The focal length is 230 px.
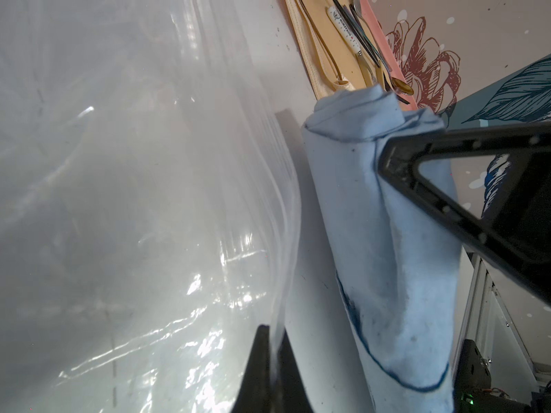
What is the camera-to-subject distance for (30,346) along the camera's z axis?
0.11 metres

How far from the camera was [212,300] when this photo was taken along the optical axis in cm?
17.0

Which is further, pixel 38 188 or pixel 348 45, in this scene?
pixel 348 45

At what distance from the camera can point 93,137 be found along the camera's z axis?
0.15 m

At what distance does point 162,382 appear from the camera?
0.14 m

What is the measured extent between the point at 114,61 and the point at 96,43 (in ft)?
0.05

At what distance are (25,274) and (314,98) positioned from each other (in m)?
0.32

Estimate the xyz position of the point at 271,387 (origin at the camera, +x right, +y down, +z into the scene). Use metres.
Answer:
(-0.001, 0.050, 0.069)

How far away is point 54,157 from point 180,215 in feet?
0.26

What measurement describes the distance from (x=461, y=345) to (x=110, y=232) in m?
0.50

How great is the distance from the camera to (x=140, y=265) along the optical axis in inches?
5.81

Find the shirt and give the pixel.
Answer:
(386, 233)

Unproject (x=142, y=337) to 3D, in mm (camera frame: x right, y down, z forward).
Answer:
(-81, 75, 140)

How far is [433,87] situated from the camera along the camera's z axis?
0.47 meters

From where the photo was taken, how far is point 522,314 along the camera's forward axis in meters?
0.53

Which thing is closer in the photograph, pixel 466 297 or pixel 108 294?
pixel 108 294

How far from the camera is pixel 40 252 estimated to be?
0.12m

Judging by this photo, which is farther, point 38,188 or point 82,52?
point 82,52
